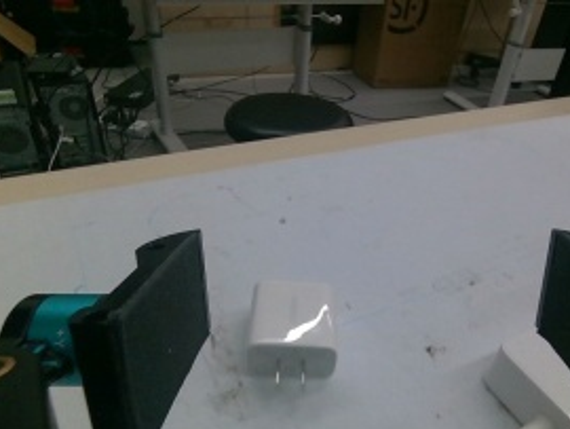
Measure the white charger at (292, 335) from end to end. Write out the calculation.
Physical size: about 5.2 cm
Edge pixels: (292, 282), (292, 375)
Apparent size = 375 - 282 = 93 px
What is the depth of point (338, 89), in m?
2.78
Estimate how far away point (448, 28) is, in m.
2.86
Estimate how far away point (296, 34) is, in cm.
188.5
